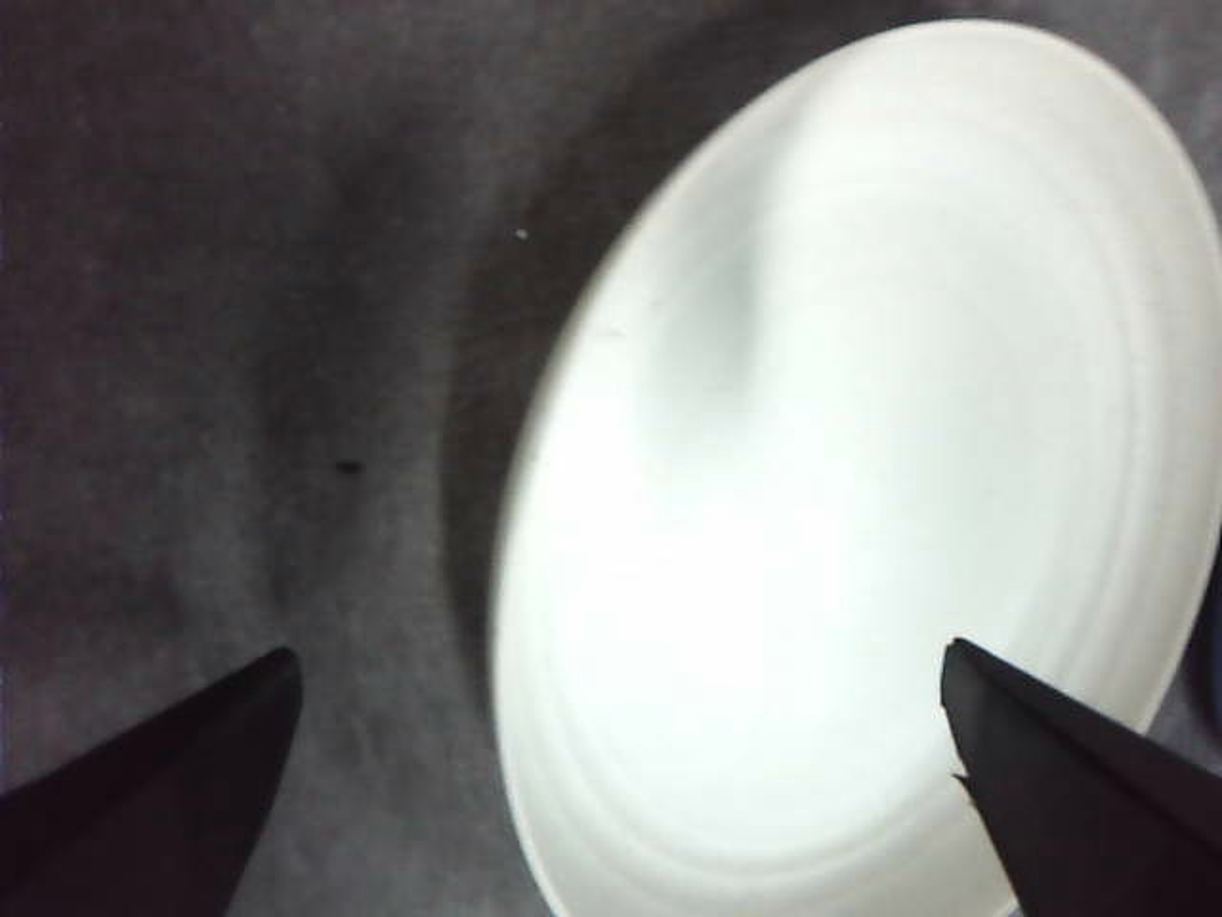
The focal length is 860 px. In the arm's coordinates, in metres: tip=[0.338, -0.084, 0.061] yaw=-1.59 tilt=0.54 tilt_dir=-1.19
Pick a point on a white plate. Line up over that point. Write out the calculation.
White plate: at (881, 402)
Going straight down, the gripper lands at: (537, 602)
Offset right in the picture ≈ 0.088 m
Offset up in the picture ≈ 0.031 m
Picture right, in the arm's axes = (cos(yaw), sin(yaw)) = (cos(-1.59), sin(-1.59)) = (-0.019, -1.000)
Picture up, in the arm's axes = (-sin(yaw), cos(yaw)) = (1.000, -0.019)
Move = offset right * picture right + offset up * picture up = 0.088 * (-0.019, -1.000) + 0.031 * (1.000, -0.019) = (0.029, -0.089) m
Goal = tip + move = (0.338, -0.084) + (0.029, -0.089) = (0.367, -0.173) m
Length of the move = sqrt(0.029^2 + (-0.089)^2) = 0.094 m
Already lined up (within 0.02 m)? 0.094 >= 0.02, so no
